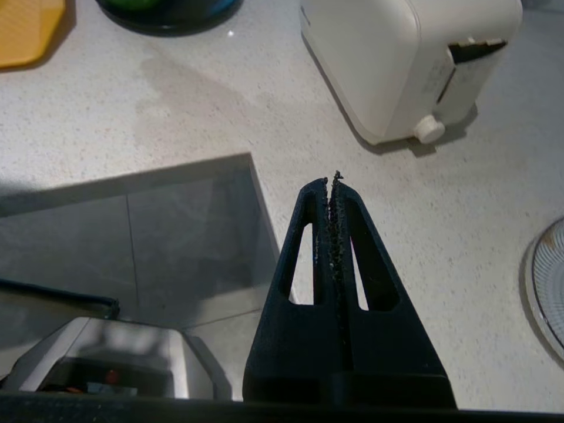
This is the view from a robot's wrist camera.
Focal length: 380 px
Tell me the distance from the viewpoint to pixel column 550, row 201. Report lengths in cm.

Depth: 41.7 centimetres.

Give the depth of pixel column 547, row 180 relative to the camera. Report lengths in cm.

Roughly 43.0 centimetres.

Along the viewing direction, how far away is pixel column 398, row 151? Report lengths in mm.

Looks like 431 millimetres.

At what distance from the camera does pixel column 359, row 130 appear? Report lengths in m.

It's about 0.410 metres away.

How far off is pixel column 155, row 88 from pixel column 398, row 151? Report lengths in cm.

About 29.4 centimetres.

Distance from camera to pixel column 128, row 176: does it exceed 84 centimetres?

no

